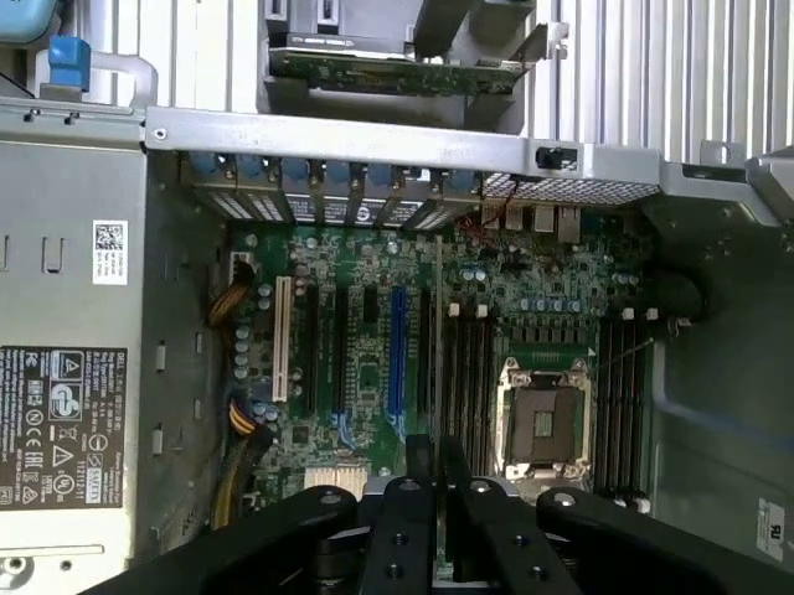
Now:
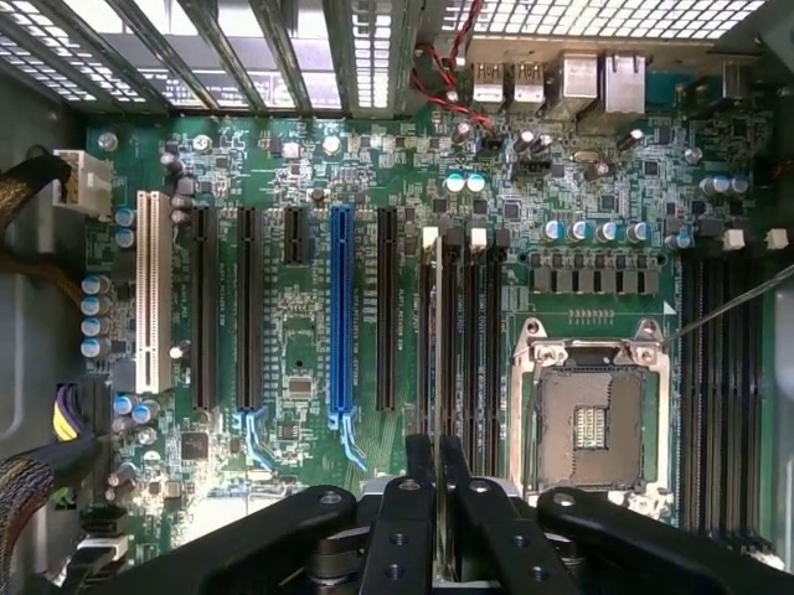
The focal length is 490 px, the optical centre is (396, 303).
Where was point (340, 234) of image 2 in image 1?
[399, 305]
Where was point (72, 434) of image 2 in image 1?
[252, 429]
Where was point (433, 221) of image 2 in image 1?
[453, 296]
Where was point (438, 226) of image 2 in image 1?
[458, 301]
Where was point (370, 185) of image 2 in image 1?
[415, 272]
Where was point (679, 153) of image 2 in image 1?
[600, 257]
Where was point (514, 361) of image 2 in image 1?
[499, 383]
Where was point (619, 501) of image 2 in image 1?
[559, 469]
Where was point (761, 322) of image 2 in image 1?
[644, 361]
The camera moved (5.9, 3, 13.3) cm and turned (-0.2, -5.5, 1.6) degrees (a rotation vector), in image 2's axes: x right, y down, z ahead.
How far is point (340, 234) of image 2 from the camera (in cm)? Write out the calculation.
Match in image 1: (399, 305)
Lens distortion: small
Without the rotation = (399, 305) rotated by (0.2, 5.5, -1.6) degrees = (446, 303)
Disparity in x = 446 - 340 = 106 px
Pixels from centre = 446 - 396 = 50 px
Depth = (focal length · move right - pixels from centre · move ahead) / disparity = (490 · 5.9 - 50 · 13.3) / 106 = (2891 - 665) / 106 = 2226 / 106 = 21.0 cm
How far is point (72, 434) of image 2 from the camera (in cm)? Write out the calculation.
Match in image 1: (252, 429)
Lens distortion: small
Without the rotation = (252, 429) rotated by (0.2, 5.5, -1.6) degrees = (305, 428)
Disparity in x = 305 - 72 = 233 px
Pixels from centre = 305 - 396 = -91 px
Depth = (focal length · move right - pixels from centre · move ahead) / disparity = (490 · 5.9 - (-91) · 13.3) / 233 = (2891 - (-1210.3)) / 233 = 4101.3 / 233 = 17.6 cm
